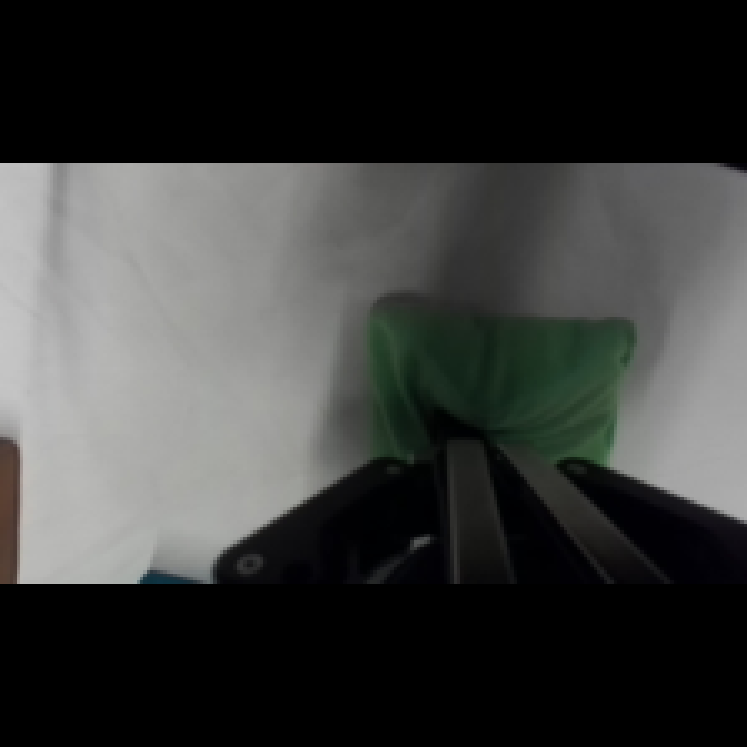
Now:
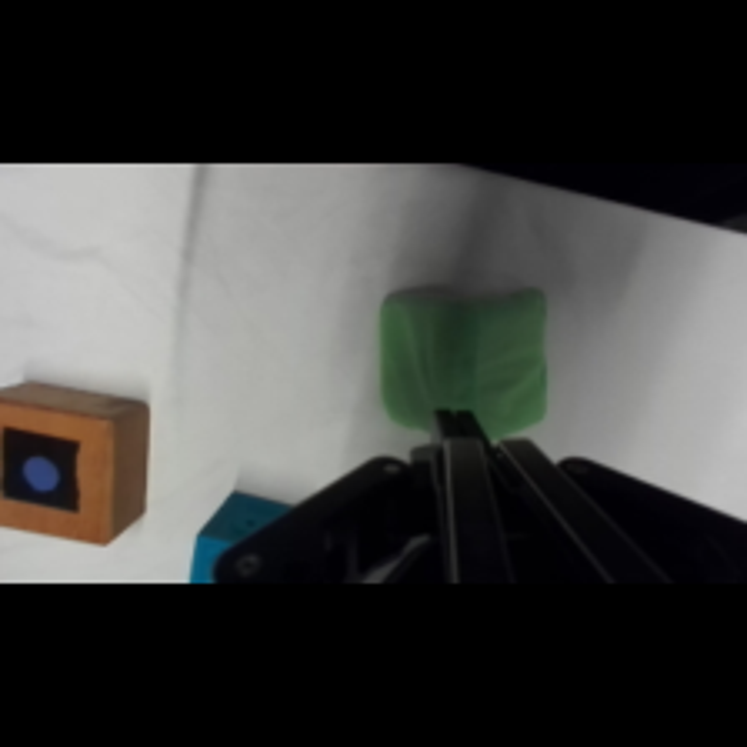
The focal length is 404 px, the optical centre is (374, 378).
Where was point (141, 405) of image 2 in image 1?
[9, 444]
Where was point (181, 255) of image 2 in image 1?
[64, 212]
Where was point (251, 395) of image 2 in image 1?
[179, 432]
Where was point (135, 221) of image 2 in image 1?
out of view
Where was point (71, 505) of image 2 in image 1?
out of view
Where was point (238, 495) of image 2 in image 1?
[157, 573]
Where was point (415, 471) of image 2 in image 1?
on the gripper
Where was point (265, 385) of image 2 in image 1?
[199, 418]
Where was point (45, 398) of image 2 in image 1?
out of view
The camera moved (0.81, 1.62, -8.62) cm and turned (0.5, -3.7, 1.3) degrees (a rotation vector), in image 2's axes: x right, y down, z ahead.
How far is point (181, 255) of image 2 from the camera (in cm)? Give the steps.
Match in image 1: (64, 212)
Lens distortion: small
Without the rotation = (64, 212) rotated by (-0.5, 3.7, -1.3) degrees = (101, 230)
Shift in x = 101 - 181 = -80 px
Pixels from centre = 101 - 374 = -273 px
Depth = (focal length · move right - pixels from centre · move ahead) / shift = (404 · 0.81 - (-273) · (-8.62)) / (-80) = (327.24 - 2353.26) / (-80) = -2026.02 / (-80) = 25.3 cm
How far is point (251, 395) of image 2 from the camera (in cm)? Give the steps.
Match in image 1: (179, 432)
Lens distortion: small
Without the rotation = (179, 432) rotated by (-0.5, 3.7, -1.3) degrees = (211, 438)
Shift in y = 438 - 395 = 43 px
Pixels from centre = 438 - 378 = 60 px
Depth = (focal length · move down - pixels from centre · move ahead) / shift = (404 · 1.62 - 60 · (-8.62)) / 43 = (654.48 - (-517.2)) / 43 = 1171.68 / 43 = 27.2 cm
